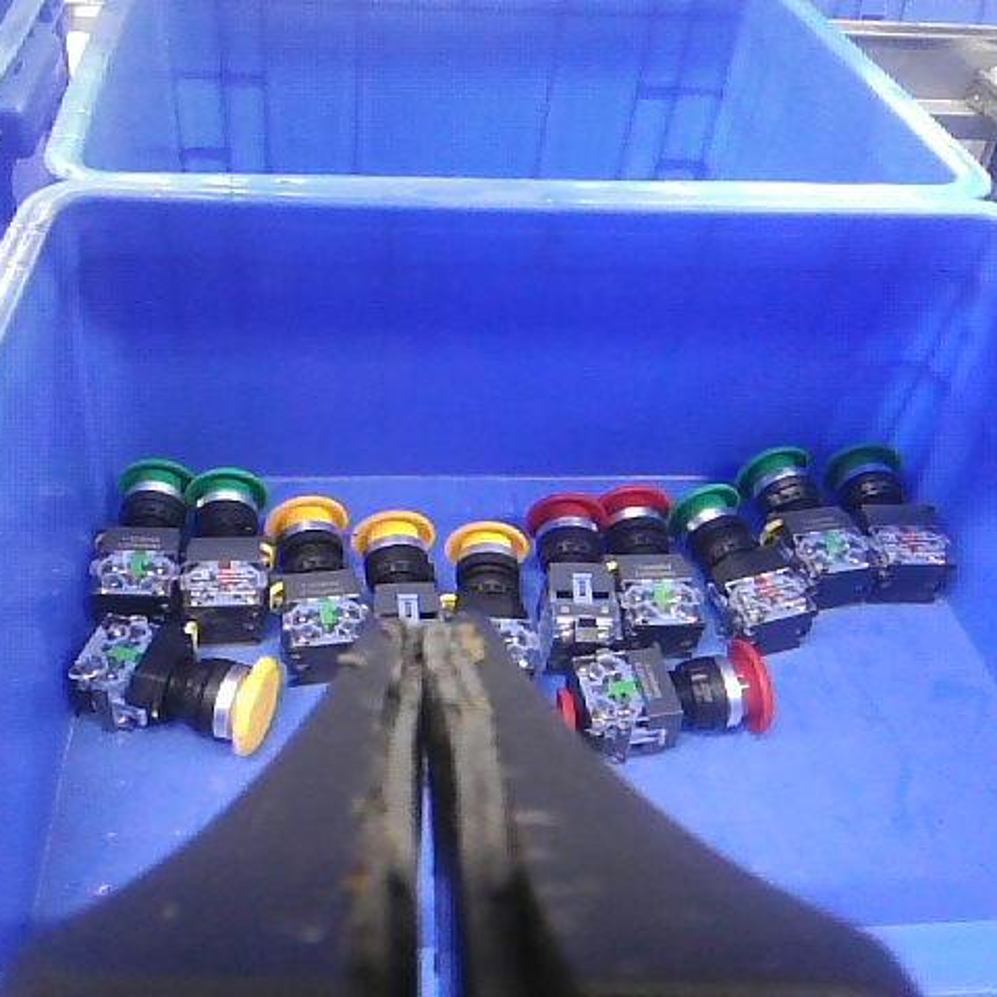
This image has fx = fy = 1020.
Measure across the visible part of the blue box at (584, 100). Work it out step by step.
Real size ≈ 42.6 cm
Edge pixels: (65, 100), (910, 100)
Size in the image = 910 - 65 = 845 px
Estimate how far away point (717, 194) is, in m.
0.443
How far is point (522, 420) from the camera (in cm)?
50.3
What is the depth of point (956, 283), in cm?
46.5
